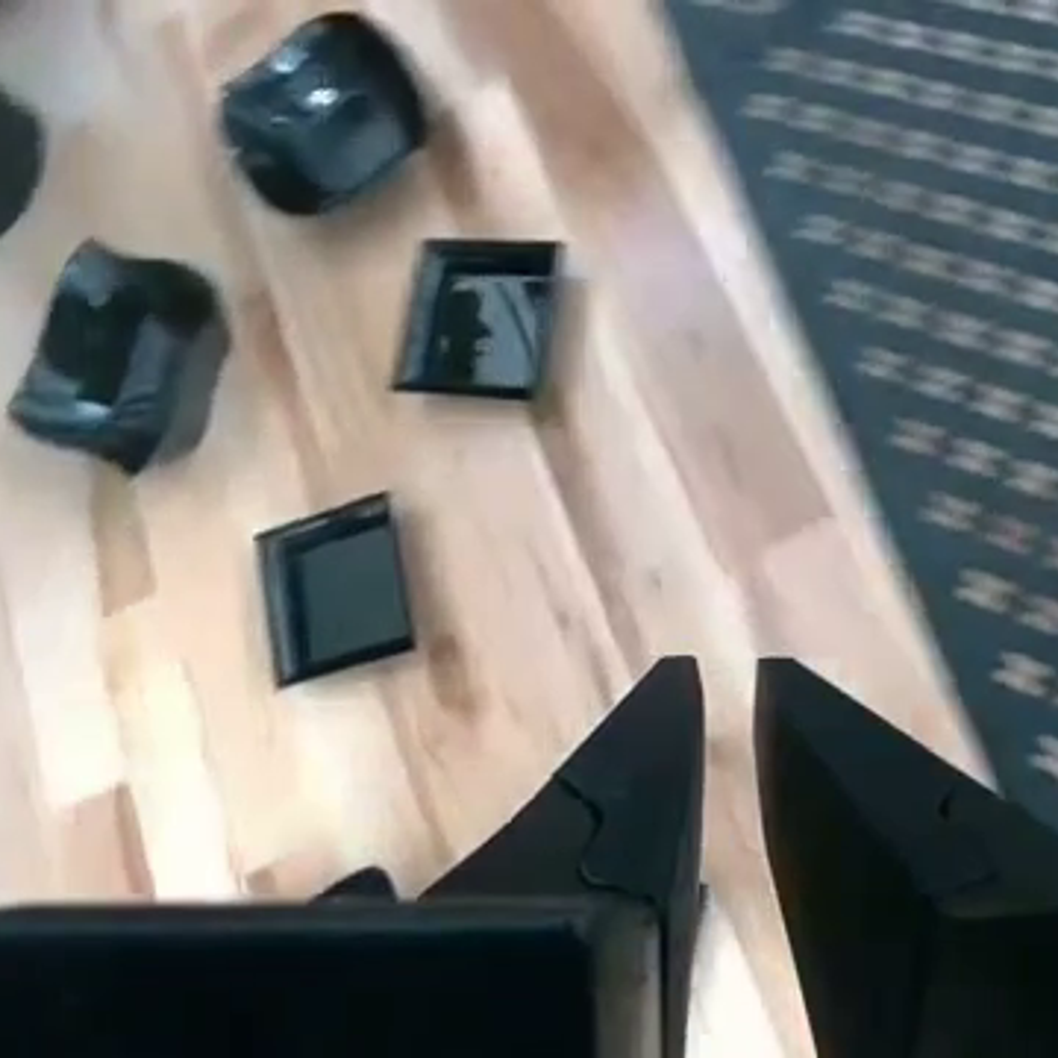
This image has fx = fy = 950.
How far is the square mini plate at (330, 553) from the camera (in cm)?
36.9
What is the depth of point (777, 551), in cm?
32.5
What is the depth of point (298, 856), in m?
0.36
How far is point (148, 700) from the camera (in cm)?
39.9
